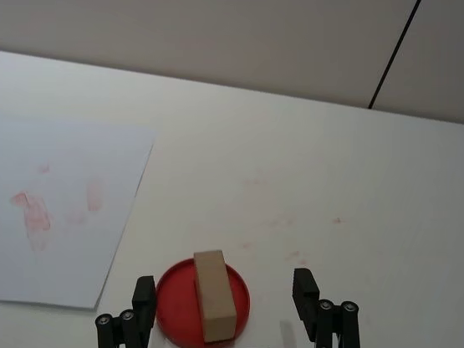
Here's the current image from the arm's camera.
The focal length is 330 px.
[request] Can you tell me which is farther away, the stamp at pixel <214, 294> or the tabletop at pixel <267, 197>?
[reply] the tabletop
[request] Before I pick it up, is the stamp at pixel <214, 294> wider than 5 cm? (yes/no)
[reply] no
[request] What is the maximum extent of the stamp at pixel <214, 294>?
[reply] around 5.8 cm
